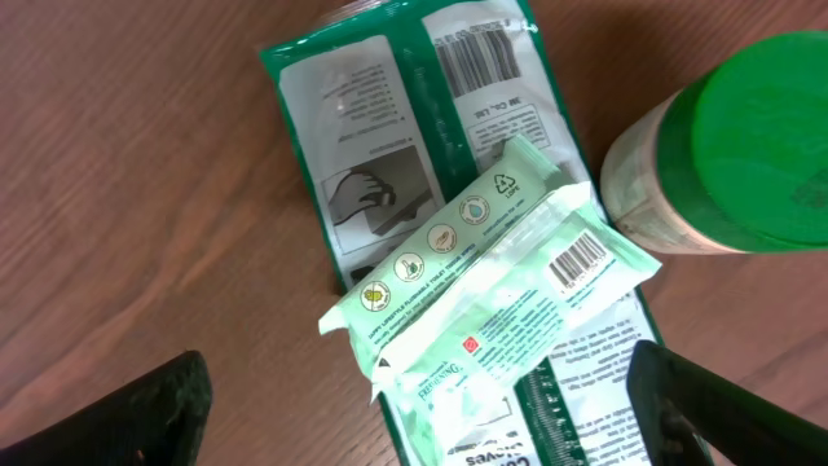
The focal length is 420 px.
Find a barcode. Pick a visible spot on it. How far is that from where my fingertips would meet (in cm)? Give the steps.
Where the fingertips would meet: pixel (409, 385), depth ≈ 9.5 cm
Barcode: pixel (479, 64), depth ≈ 20.7 cm
Ahead = object depth - fingertip depth = 20.7 - 9.5 = 11.2 cm
Right of the fingertips ≈ 3.4 cm
Down from the fingertips ≈ -11.7 cm
Total distance = √(ahead² + right² + down²) = √(11.2² + 3.4² + (-11.7)²) = 16.5 cm
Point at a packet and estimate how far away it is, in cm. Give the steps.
Location: (412, 277)
Opposite edges: (351, 342), (537, 152)
Span in the image = √((537 - 351)² + (342 - 152)²) = 266 px
True span ≈ 12.1 cm
Distance from the camera = focal length · true span / span in the image = 420 · 12.1 / 266 = 19.1 cm
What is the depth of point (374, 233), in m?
0.204
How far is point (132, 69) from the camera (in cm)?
24.0
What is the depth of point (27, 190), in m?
0.241
